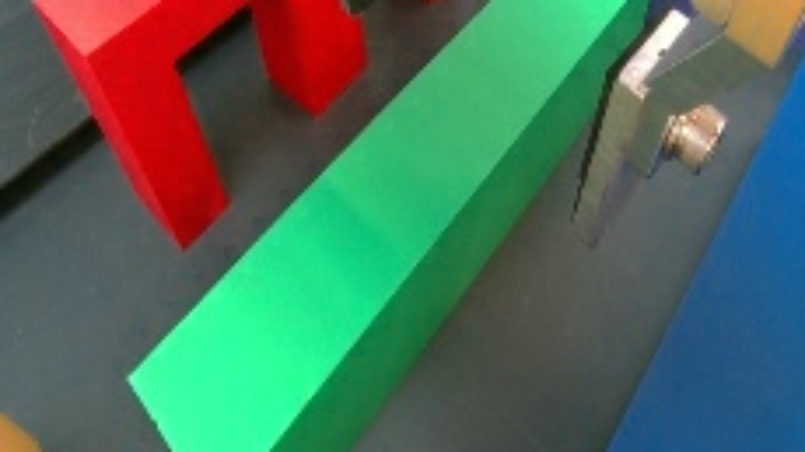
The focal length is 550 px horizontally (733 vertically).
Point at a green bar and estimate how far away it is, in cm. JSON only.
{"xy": [267, 383], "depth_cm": 12.8}
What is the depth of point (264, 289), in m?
0.140
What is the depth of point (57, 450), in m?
0.157
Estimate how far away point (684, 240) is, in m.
0.188
